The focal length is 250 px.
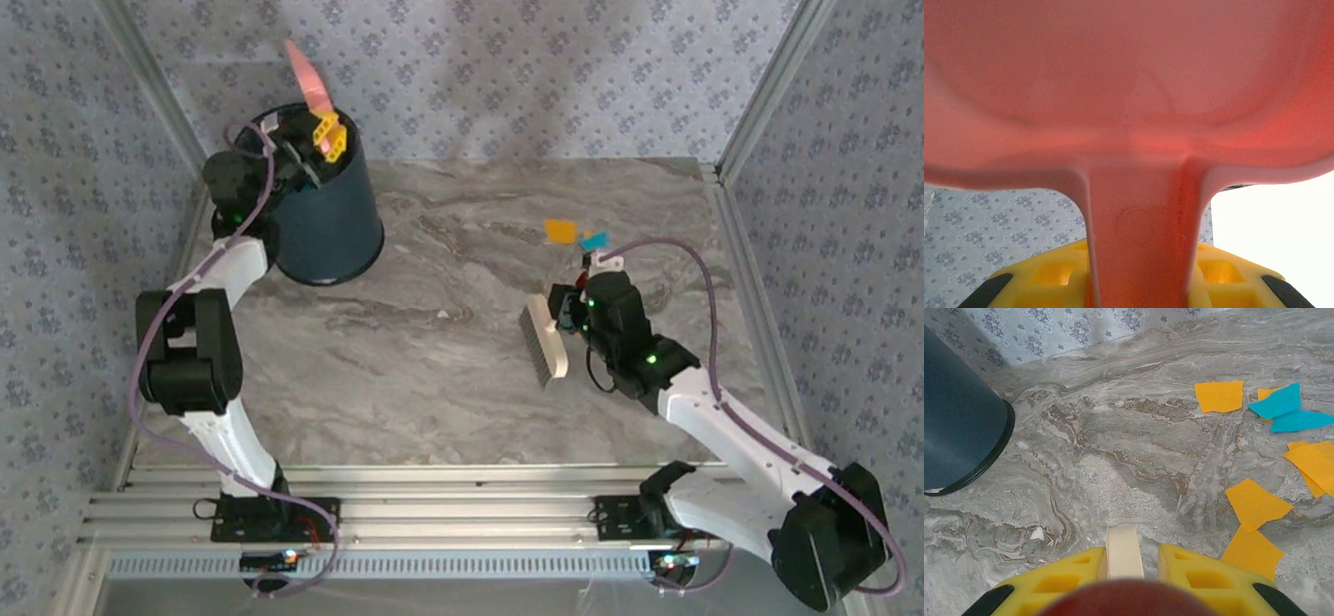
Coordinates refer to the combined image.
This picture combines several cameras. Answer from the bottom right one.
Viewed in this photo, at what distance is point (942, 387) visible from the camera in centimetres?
36.3

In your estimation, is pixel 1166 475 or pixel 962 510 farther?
pixel 962 510

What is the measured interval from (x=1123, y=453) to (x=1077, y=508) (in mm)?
98

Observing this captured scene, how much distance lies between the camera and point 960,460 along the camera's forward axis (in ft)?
1.330

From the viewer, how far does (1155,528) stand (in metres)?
0.285

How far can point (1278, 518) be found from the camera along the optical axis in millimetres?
248

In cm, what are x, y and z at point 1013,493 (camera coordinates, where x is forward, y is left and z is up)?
(38.8, 18.1, -4.8)

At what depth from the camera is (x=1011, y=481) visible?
0.402 metres

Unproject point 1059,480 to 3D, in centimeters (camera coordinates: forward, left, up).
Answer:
(37.0, 10.4, -2.7)

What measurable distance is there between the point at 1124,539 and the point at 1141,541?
18.8cm

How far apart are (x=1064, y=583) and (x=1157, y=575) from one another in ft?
0.682

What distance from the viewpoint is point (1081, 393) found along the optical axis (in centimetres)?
46.2

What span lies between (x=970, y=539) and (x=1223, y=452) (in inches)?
14.83

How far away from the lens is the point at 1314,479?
10.00 inches

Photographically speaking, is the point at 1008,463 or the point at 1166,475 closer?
the point at 1166,475

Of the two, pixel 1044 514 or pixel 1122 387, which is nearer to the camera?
pixel 1044 514

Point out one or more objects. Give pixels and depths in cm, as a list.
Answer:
- brush handle [1124,552]: 9.8 cm
- bin [956,424]: 38.3 cm
- paper scraps [1219,395]: 35.4 cm

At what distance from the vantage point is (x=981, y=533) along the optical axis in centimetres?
36.6
